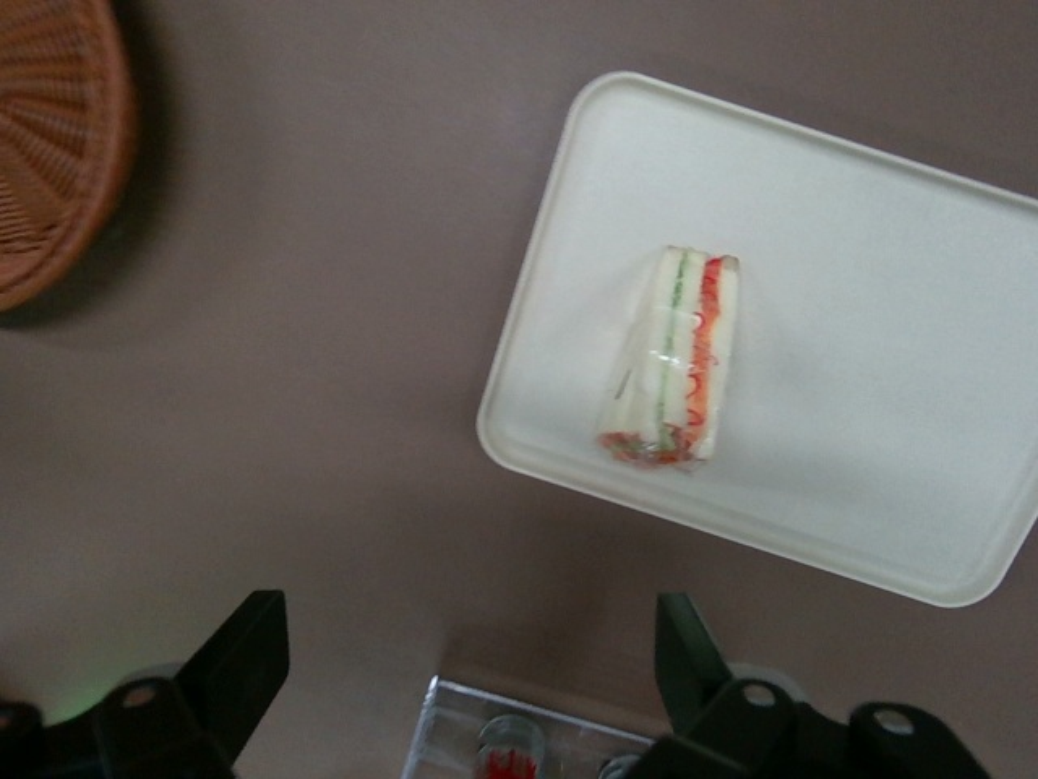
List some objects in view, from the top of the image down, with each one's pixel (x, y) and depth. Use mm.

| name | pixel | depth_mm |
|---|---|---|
| brown wicker basket | [67, 114] | 408 |
| wrapped sandwich | [664, 401] | 345 |
| white tray | [879, 424] | 414 |
| clear plastic container | [450, 737] | 501 |

